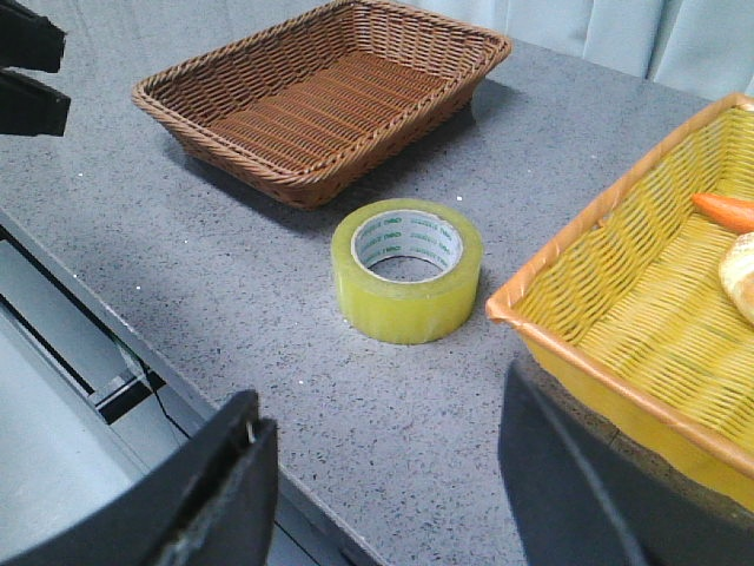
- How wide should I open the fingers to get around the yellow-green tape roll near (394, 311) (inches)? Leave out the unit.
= 4.0
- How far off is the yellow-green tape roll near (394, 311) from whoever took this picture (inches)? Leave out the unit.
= 15.5
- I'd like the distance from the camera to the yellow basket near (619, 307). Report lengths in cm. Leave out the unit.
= 42.5
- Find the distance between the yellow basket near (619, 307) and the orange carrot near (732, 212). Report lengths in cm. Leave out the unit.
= 14.2
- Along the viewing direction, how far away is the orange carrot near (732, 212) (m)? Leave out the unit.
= 0.473
